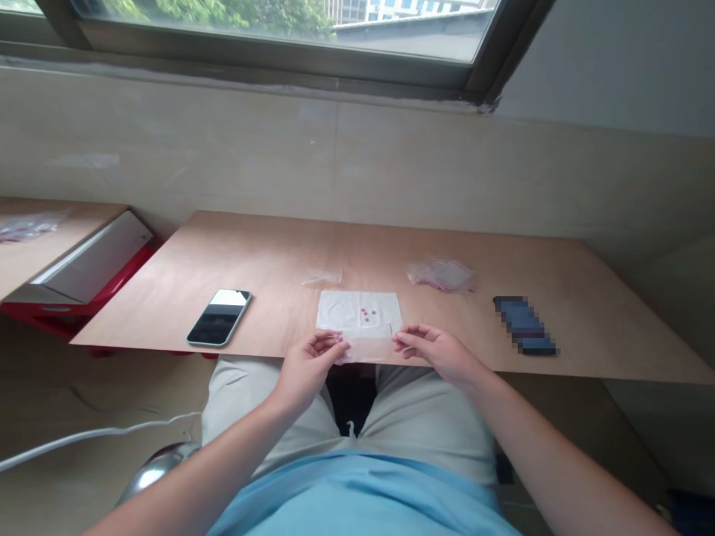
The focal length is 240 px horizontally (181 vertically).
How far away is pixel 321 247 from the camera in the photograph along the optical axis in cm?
64.4

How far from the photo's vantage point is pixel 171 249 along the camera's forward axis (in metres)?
0.592

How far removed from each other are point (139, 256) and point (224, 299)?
50.2 cm

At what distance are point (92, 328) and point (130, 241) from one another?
0.407 m

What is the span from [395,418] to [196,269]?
22.47 inches

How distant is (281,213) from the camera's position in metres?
0.720

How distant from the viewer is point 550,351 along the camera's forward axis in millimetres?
489

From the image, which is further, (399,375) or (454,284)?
(454,284)

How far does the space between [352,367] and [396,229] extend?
2.495 feet

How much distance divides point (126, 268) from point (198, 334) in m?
0.486

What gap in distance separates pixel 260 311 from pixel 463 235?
0.632 meters

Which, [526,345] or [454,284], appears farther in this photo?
[454,284]

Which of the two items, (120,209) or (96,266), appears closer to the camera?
(96,266)

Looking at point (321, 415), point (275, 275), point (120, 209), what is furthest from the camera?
point (120, 209)

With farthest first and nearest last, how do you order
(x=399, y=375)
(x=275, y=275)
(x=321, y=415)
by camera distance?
(x=275, y=275) → (x=399, y=375) → (x=321, y=415)

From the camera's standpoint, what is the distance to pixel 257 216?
0.726 meters

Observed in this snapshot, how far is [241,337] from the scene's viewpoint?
1.466 ft

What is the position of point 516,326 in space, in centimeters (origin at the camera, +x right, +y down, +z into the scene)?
(32.9, 16.2, 51.0)

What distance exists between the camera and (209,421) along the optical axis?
14.18 inches

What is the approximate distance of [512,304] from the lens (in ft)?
1.826

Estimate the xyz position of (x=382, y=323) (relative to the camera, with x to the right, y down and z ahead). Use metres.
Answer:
(0.050, 0.149, 0.493)

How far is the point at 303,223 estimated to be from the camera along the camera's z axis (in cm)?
71.7

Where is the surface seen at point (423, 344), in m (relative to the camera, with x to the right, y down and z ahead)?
(0.096, 0.148, 0.353)
